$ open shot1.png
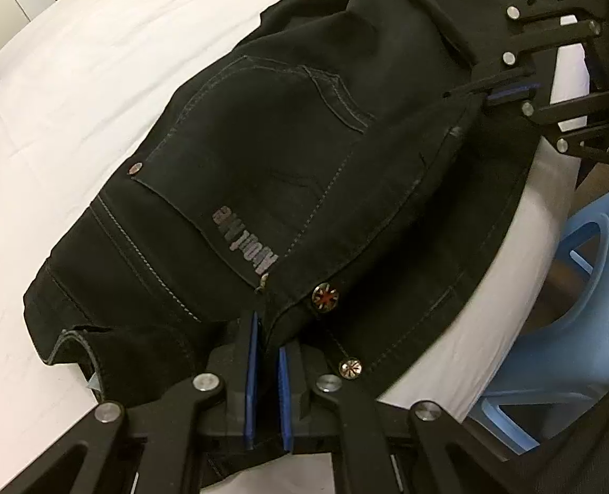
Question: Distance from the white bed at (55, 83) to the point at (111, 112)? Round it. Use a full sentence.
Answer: The actual distance between the point at (111, 112) and the white bed at (55, 83) is close to 8 inches.

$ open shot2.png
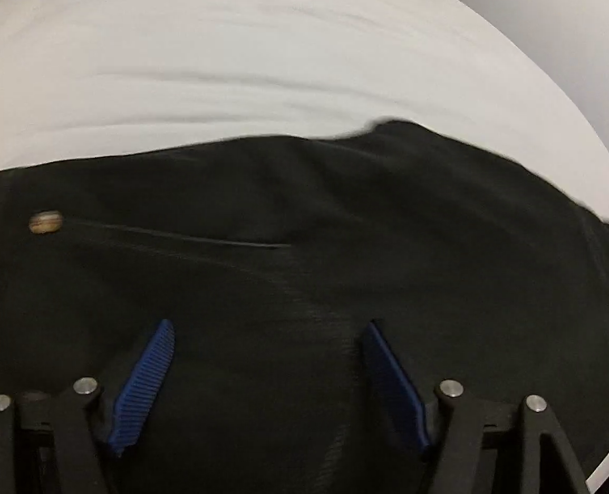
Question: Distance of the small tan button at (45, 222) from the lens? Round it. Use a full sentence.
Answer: The distance between the lens and the small tan button at (45, 222) is 4 inches.

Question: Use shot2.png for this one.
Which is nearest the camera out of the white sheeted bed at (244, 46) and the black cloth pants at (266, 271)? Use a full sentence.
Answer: Comparing the white sheeted bed at (244, 46) with the black cloth pants at (266, 271), the nearer to the camera is the black cloth pants.

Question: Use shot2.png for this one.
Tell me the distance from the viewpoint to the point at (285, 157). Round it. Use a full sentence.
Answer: The point at (285, 157) sits 6 inches from the camera.

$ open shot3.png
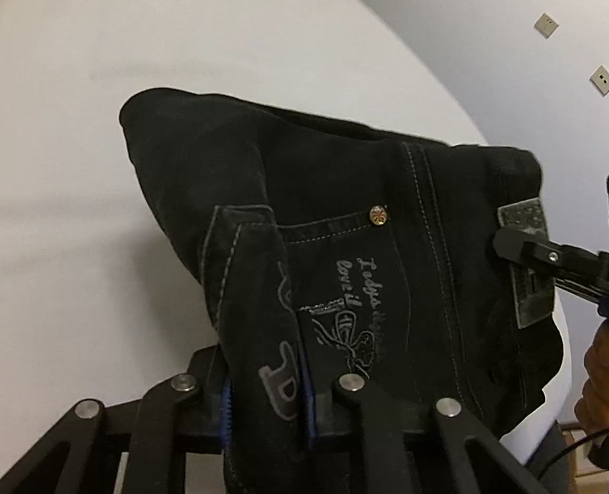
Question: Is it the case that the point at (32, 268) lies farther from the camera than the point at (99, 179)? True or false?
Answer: False.

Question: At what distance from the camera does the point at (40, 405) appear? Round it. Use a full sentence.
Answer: The scene depth at the point at (40, 405) is 5 inches.

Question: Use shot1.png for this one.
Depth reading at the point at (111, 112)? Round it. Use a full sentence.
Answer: The picture puts the point at (111, 112) at a depth of 10 inches.

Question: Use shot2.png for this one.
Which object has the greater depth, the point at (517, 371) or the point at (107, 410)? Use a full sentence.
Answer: Between the point at (107, 410) and the point at (517, 371), the one that lies farther from the camera is the point at (517, 371).

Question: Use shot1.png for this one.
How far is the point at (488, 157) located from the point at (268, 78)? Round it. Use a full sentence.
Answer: The real-world distance between the point at (488, 157) and the point at (268, 78) is approximately 6 inches.

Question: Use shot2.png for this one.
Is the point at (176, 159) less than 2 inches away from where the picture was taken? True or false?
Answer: False.

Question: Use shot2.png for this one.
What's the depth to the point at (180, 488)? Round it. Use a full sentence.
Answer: The point at (180, 488) appears at a camera distance of 3 inches.

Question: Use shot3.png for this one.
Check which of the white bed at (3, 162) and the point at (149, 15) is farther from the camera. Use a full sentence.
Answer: Of the white bed at (3, 162) and the point at (149, 15), the camera is farther from the point at (149, 15).

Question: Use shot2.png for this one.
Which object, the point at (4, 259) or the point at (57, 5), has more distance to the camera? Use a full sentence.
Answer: In terms of distance to the camera, between the point at (4, 259) and the point at (57, 5) the larger belongs to the point at (57, 5).

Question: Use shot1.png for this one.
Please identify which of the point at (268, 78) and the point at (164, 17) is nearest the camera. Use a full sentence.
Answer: Out of the point at (268, 78) and the point at (164, 17), closest to the camera is the point at (268, 78).

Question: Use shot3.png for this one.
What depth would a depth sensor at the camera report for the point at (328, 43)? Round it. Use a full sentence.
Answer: The distance from the camera to the point at (328, 43) is 20 inches.

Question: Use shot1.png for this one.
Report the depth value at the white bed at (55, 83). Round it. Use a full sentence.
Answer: The z-distance from the camera to the white bed at (55, 83) is 13 inches.

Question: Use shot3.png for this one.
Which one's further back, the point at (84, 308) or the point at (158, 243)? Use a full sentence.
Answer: Between the point at (158, 243) and the point at (84, 308), the one that lies farther from the camera is the point at (158, 243).

